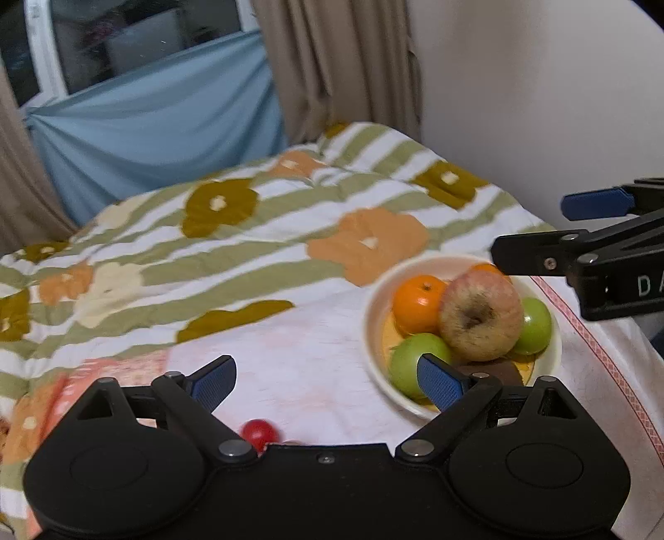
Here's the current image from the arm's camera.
What's the length of the vector from the red fruit at (259, 432) to the spot at (121, 167) in centimetres?
Just about 142.1 centimetres.

How far does the spot at (77, 390) sit from the spot at (149, 187) in centimetres?
Around 123.2 centimetres.

Can you tell how far the spot at (226, 207) is from the camera in centimetres?
About 83.1 centimetres from the camera.

For the spot at (149, 187) and the red fruit at (259, 432), which is farther from the camera?
My answer is the spot at (149, 187).

